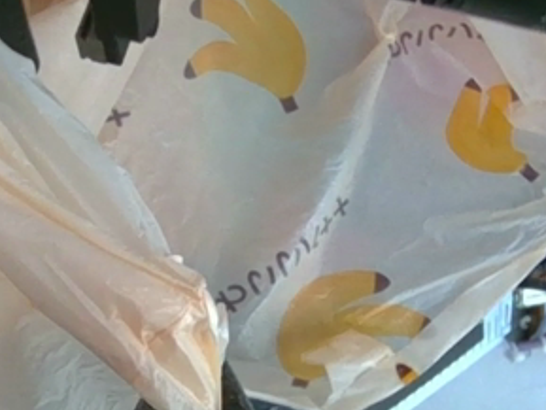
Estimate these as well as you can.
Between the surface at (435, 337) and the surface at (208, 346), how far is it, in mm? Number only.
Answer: 153
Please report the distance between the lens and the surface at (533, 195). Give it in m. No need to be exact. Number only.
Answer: 0.24
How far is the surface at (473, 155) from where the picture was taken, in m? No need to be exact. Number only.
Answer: 0.24
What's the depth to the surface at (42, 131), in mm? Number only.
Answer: 118
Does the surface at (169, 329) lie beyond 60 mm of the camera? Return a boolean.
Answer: True
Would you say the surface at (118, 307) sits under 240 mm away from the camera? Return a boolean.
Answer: True
